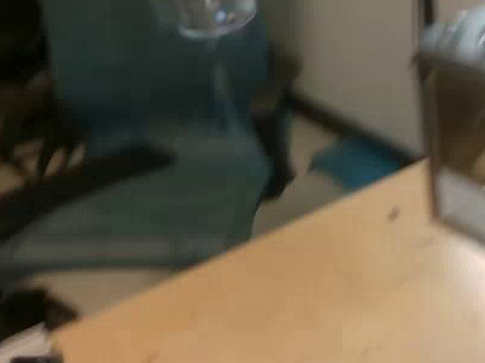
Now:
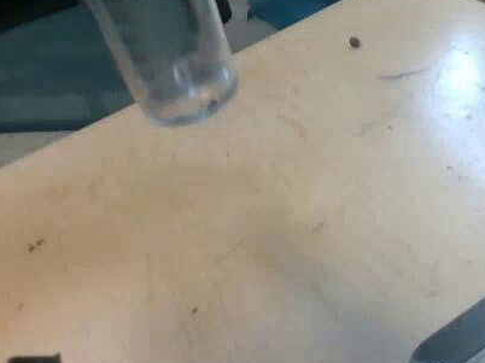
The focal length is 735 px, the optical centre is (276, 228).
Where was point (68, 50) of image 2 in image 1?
[157, 202]
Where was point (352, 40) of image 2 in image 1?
[392, 212]
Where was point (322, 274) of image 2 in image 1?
out of view
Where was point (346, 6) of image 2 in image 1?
[388, 184]
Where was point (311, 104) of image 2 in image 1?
[360, 260]
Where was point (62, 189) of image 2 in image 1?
[169, 320]
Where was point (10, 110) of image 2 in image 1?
[107, 252]
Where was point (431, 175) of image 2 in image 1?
[449, 318]
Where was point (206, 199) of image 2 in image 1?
[278, 330]
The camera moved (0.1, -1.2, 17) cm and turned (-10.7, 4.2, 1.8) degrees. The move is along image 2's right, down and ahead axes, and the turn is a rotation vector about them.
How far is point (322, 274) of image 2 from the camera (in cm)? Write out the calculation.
In image 1: out of view, so can't triangulate
Estimated depth: about 44.4 cm
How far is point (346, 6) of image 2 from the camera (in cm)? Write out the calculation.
In image 1: (388, 184)
Lens distortion: small
Without the rotation = (388, 184) rotated by (10.7, -4.2, -1.8) degrees = (332, 41)
Shift in y = 41 - 6 = 35 px
Pixels from centre = 41 - 228 = -187 px
Depth = (focal length * move down - pixels from centre * move ahead) / shift = (735 * (-1.2) - (-187) * 17) / 35 = (-882 - (-3179)) / 35 = 2297 / 35 = 65.6 cm
